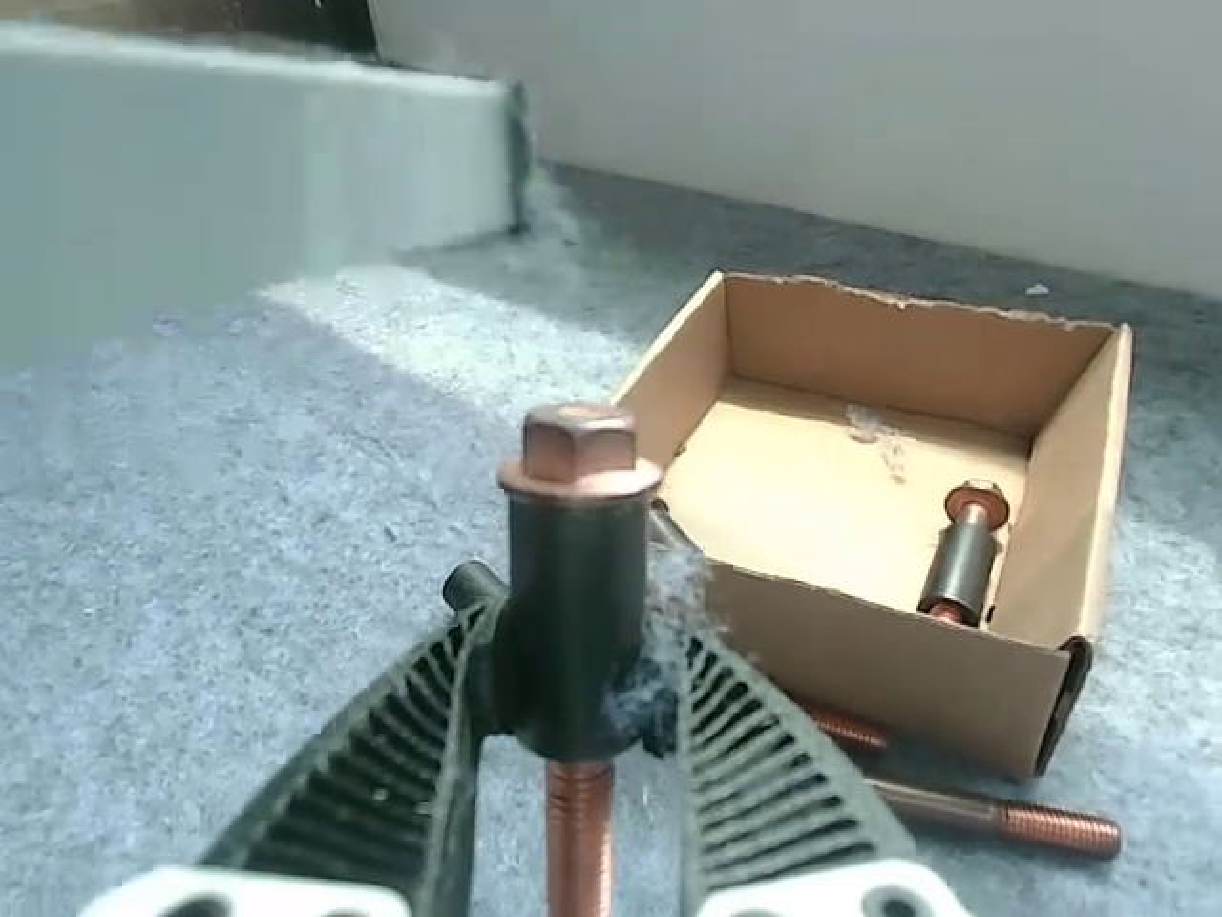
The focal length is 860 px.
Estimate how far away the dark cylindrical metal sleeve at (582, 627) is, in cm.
11.0
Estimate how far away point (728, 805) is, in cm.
8.9
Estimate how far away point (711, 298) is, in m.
0.34
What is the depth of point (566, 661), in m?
0.11
